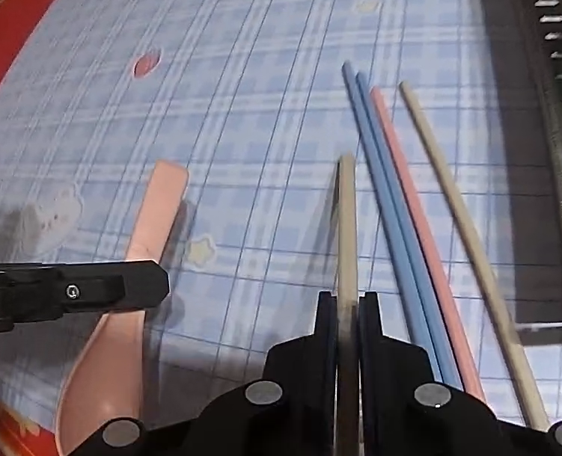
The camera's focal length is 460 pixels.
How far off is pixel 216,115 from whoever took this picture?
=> It's about 0.280 meters away.
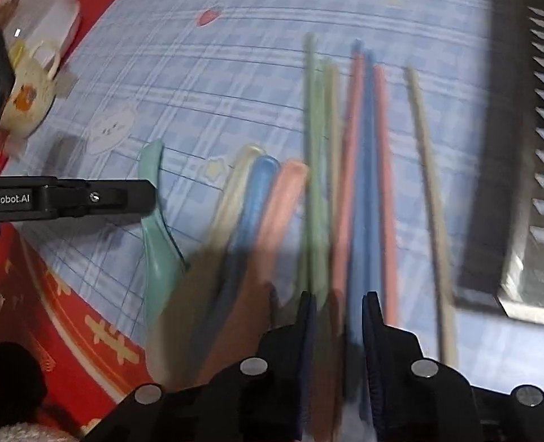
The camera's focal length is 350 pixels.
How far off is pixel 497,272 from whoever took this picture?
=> It's about 0.145 meters away.
